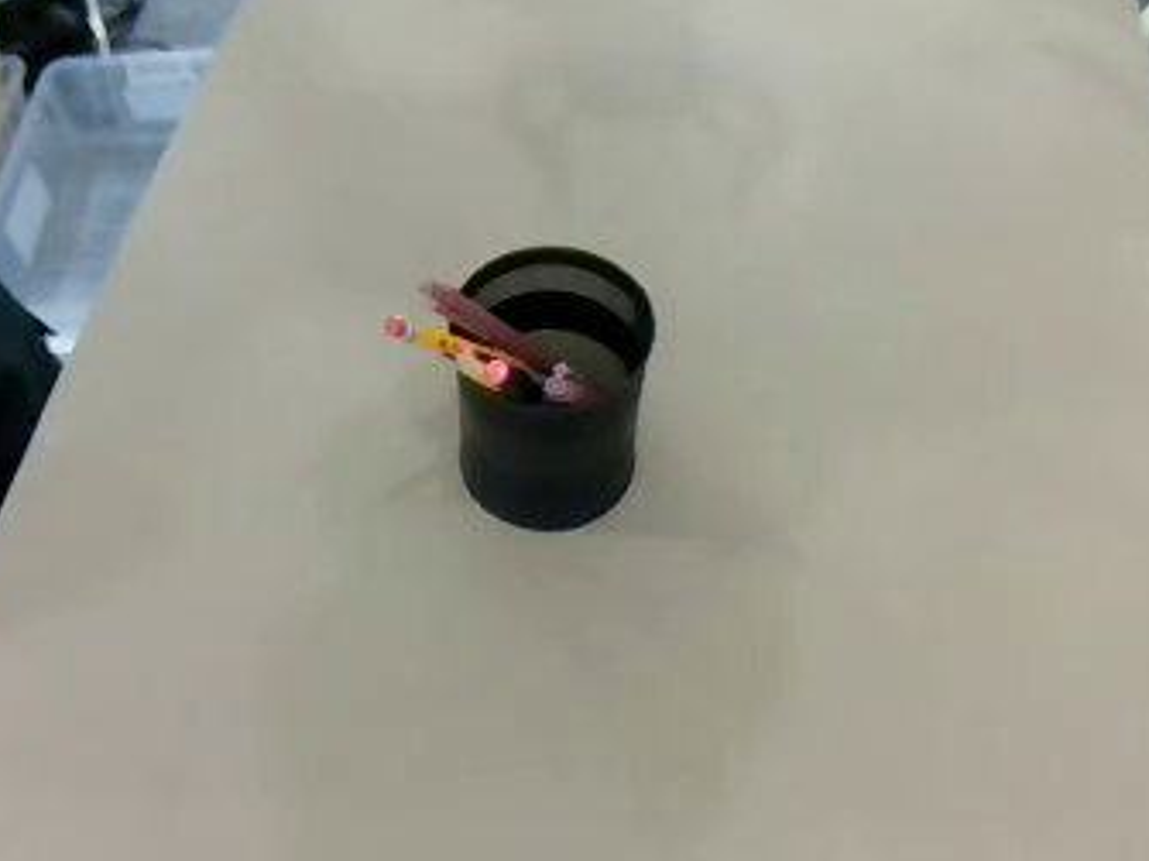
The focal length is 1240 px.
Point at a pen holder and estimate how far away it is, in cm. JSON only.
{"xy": [547, 468], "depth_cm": 51.1}
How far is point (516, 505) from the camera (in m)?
0.544
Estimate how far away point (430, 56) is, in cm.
69.3
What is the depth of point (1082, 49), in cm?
67.0
